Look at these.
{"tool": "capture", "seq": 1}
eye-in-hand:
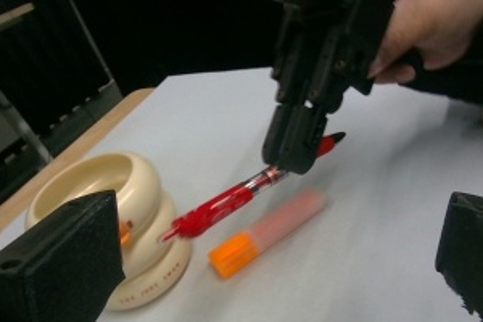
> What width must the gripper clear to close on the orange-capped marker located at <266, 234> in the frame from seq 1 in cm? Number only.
2.3
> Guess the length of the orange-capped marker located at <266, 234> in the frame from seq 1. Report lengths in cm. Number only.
11.5
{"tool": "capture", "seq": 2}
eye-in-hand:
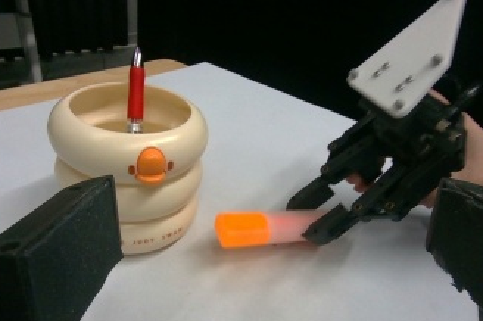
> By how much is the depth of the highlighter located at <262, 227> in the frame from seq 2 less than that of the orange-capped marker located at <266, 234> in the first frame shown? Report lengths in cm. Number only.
5.7
